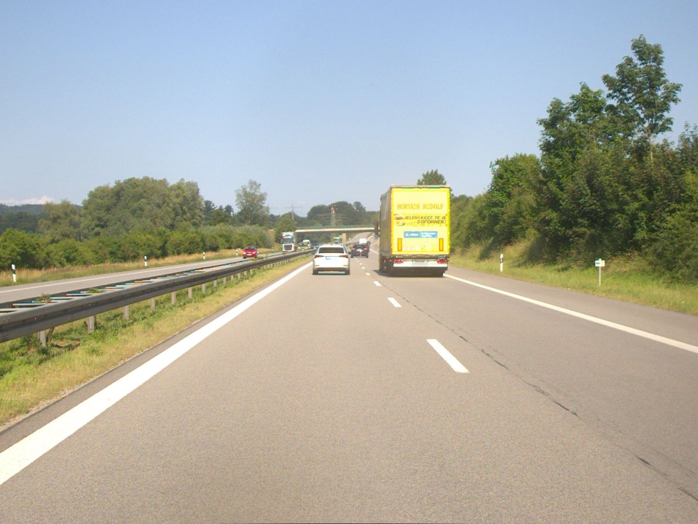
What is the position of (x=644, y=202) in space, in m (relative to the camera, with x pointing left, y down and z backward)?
(-11.39, -2.28, -57.58)

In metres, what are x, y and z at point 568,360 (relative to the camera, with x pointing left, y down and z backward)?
(-2.86, 1.28, -19.49)

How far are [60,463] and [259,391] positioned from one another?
5.22 metres

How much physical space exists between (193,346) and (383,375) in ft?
16.7

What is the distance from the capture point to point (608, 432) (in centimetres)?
1216

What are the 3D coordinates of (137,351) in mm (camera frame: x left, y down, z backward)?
(2872, 1210, -20266)

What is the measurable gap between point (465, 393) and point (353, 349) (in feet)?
19.4

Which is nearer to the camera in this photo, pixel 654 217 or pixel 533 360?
pixel 533 360

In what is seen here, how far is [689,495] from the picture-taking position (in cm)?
908

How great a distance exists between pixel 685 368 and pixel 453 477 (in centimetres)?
910

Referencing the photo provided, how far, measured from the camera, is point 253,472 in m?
9.98

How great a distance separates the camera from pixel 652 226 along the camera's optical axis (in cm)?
5750

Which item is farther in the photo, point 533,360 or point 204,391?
point 533,360

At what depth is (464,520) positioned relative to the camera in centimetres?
828

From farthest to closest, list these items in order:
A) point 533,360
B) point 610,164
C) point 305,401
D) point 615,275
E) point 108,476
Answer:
point 610,164
point 615,275
point 533,360
point 305,401
point 108,476

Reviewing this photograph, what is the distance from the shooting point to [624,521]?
8.26m

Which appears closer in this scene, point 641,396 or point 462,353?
point 641,396

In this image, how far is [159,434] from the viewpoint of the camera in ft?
38.9

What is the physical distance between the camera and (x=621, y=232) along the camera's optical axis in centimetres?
6496

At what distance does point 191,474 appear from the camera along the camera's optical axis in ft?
32.3

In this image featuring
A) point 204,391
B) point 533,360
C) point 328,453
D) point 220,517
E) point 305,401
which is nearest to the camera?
point 220,517

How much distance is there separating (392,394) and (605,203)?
5656 centimetres

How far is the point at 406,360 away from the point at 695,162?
37.7 metres
